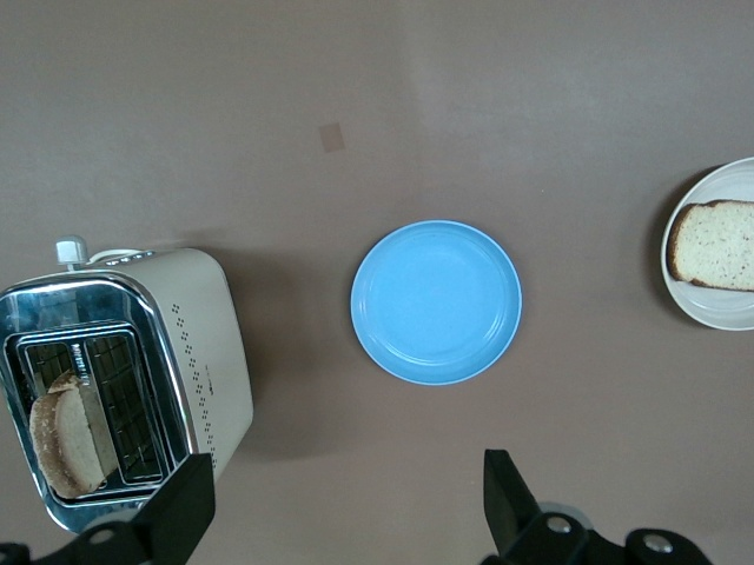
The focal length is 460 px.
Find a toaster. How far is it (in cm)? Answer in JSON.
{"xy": [143, 324], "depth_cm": 37.9}
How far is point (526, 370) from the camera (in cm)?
57.1
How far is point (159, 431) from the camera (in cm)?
40.4
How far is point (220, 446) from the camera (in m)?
0.461
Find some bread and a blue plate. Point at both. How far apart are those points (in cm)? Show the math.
Bread: pixel (710, 244), depth ≈ 51.6 cm
Blue plate: pixel (436, 293), depth ≈ 54.4 cm
Difference across the image ≈ 31.6 cm
Depth difference = 54.4 − 51.6 = 2.8 cm
Total distance = √(difference across the image² + depth difference²) = √(31.6² + 2.8²) = 31.7 cm
